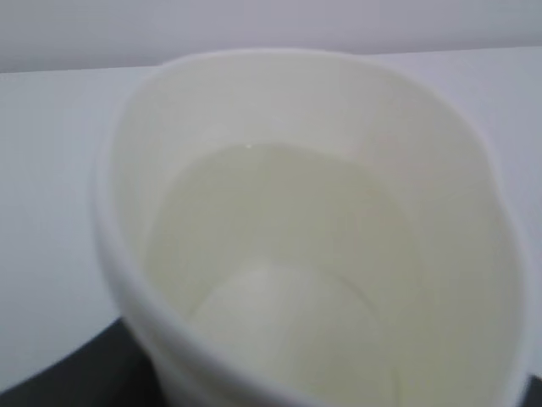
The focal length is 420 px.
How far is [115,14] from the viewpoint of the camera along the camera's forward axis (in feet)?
1.026

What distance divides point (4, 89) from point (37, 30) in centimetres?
6.5

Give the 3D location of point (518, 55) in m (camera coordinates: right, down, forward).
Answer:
(0.213, -0.116, 0.362)

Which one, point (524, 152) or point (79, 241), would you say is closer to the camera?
point (79, 241)

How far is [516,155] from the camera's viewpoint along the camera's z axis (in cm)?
23.0

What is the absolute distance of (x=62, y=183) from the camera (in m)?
0.192

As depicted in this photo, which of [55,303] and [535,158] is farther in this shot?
[535,158]

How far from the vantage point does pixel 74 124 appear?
23.5cm

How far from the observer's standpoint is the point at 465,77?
1.046 ft

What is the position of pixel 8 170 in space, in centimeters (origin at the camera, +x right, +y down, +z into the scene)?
(-12.3, -0.9, 19.7)

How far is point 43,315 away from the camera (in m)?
0.138

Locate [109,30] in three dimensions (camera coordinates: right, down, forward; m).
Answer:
(-0.122, -0.121, 0.318)

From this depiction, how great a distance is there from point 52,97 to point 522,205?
0.269 meters

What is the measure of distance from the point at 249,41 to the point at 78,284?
26.3 cm

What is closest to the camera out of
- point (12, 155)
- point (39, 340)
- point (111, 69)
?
point (39, 340)

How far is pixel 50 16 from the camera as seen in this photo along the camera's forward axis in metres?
0.302

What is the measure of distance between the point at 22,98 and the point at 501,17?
1.362 ft

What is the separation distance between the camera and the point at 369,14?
14.38 inches

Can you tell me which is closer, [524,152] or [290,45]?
[524,152]

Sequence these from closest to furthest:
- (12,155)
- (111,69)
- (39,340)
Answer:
(39,340) → (12,155) → (111,69)

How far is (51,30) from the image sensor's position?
1.009 ft

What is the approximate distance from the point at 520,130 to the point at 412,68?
105 millimetres

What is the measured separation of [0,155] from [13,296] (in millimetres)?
94
